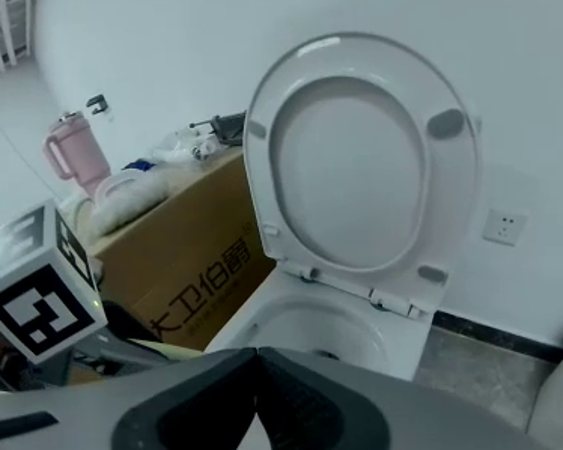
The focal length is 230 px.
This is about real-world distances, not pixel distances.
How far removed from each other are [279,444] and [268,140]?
0.363 m

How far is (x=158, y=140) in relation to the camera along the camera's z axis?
1.020m

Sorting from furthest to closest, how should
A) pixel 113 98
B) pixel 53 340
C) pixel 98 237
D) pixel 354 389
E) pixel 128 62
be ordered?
pixel 113 98
pixel 128 62
pixel 98 237
pixel 53 340
pixel 354 389

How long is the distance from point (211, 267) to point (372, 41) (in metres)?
0.511

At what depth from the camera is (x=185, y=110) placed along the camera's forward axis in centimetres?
78.3

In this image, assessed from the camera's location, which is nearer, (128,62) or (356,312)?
(356,312)

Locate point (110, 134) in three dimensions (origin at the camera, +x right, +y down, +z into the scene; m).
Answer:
(-1.268, -0.710, 1.384)

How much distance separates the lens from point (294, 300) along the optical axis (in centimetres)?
48.4

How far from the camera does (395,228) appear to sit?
313mm

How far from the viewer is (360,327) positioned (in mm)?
424

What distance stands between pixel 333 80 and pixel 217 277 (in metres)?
0.474

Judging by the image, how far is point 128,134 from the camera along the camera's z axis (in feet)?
3.904

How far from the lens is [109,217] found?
0.347 metres

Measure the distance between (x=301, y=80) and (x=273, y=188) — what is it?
181 millimetres

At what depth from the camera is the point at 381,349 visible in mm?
363

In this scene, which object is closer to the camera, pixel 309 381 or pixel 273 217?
pixel 309 381

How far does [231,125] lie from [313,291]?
1.716 feet

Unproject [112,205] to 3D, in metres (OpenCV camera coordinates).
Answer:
(-0.311, -0.040, 0.353)

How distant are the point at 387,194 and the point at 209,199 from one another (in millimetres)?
349

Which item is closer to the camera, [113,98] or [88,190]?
[88,190]

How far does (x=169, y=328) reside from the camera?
0.443m

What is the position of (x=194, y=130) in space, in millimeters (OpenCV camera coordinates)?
(-280, -319, 692)

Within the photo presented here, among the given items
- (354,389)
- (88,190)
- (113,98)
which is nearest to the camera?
(354,389)
